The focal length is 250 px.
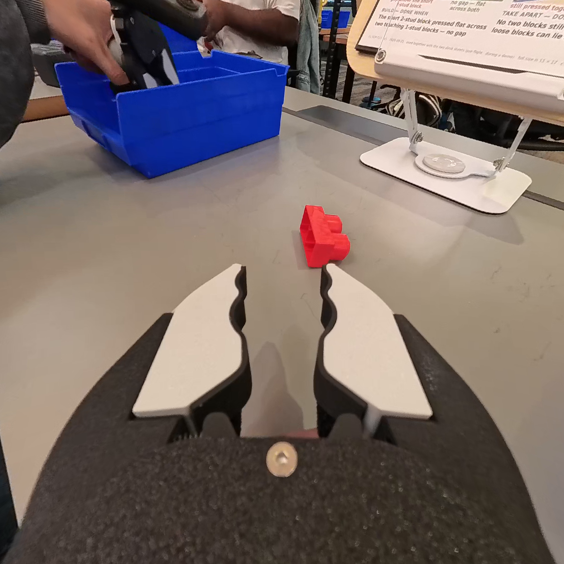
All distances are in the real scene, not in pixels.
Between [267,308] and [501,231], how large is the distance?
0.984 ft

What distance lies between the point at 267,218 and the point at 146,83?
0.832 feet

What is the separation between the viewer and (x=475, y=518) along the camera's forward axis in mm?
41

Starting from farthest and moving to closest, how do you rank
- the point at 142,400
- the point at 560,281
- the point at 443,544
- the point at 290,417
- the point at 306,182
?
1. the point at 306,182
2. the point at 560,281
3. the point at 290,417
4. the point at 142,400
5. the point at 443,544

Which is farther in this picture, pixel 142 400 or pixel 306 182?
pixel 306 182

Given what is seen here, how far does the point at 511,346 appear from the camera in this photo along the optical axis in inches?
7.80

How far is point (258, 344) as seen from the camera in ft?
0.640

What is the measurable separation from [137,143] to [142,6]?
0.141 metres

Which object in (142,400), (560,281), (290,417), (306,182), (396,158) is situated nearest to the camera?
(142,400)

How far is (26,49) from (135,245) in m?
0.230

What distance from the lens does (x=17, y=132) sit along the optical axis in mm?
467

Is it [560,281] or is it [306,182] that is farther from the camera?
[306,182]

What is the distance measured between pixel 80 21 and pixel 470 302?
524mm

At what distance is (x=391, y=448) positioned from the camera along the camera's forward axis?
0.050 meters

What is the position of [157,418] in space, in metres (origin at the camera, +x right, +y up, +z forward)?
(-0.030, -0.033, 0.060)

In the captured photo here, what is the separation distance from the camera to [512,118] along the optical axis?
1.213 meters

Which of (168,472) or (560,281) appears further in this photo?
(560,281)

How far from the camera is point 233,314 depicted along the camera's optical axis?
0.094 metres

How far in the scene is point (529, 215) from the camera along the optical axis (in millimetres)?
324

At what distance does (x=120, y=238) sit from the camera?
0.905 ft

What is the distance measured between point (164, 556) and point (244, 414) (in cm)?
13.2

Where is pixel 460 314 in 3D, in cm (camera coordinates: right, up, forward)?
(15.6, -2.9, 21.8)

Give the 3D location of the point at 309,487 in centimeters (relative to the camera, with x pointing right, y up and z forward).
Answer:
(0.5, -3.7, 4.5)
